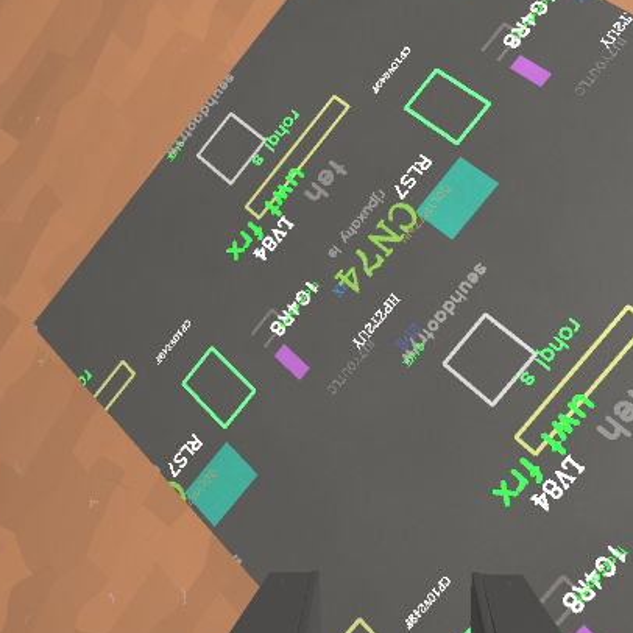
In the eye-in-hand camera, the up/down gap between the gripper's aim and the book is three centimetres up.
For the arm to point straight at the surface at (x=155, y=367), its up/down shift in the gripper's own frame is two centimetres up.
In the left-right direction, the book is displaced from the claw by two centimetres to the right.
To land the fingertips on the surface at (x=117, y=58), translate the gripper seven centimetres to the left, nine centimetres up and ten centimetres forward.
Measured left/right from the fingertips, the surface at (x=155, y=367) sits five centimetres to the left.
